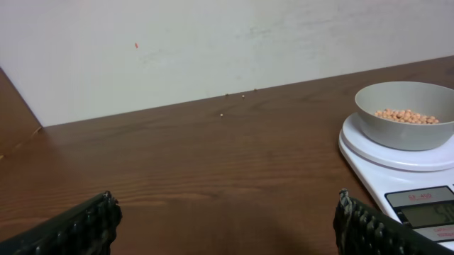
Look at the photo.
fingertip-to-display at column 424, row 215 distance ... 24 centimeters
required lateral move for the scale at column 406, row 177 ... right
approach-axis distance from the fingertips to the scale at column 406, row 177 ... 14 centimeters
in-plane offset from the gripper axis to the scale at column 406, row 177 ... 20 centimeters to the right, 9 centimeters down
